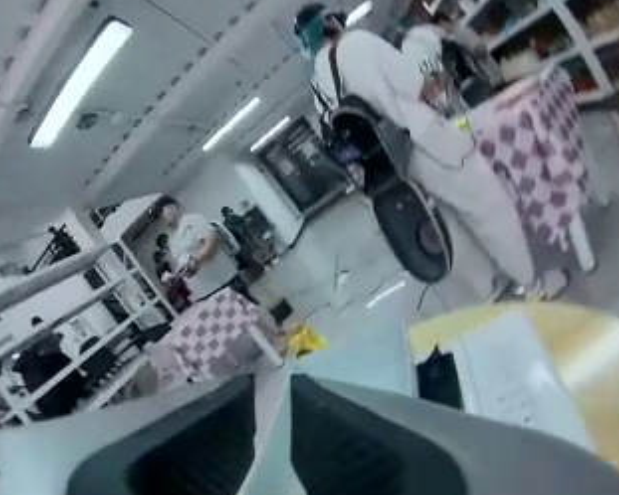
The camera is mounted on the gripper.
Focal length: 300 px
Query: What distance is pixel (452,34) from the camera at? (Unit: cm)
Result: 210cm
Query: Verify: pixel (158,118) has smaller depth from the camera than pixel (90,40). Reply YES or NO.
Result: NO
Query: Range to pixel (142,150)? (Unit: cm)
Result: 372cm
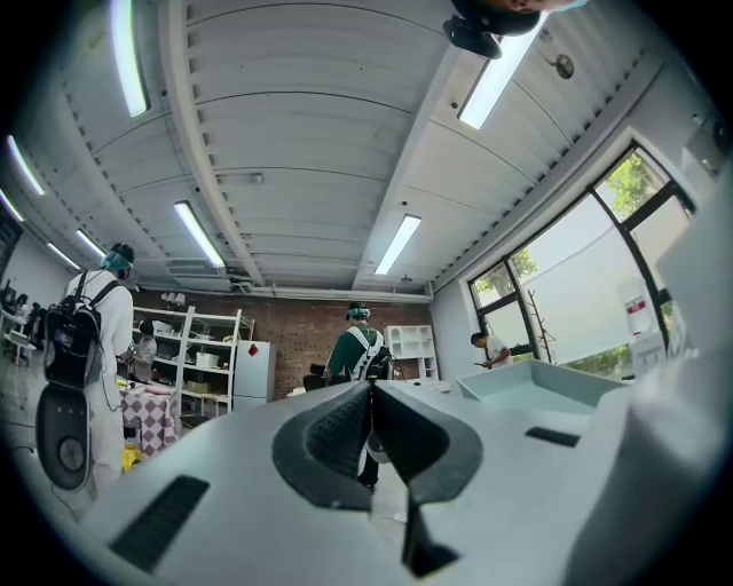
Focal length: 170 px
Query: What distance is pixel (314,141) from the camera at? (Unit: cm)
Result: 122cm
Query: Verify: pixel (427,220) has smaller depth from the camera than pixel (265,160). Reply YES or NO.
Result: NO
Query: Range to pixel (251,342)? (Unit: cm)
Result: 235cm
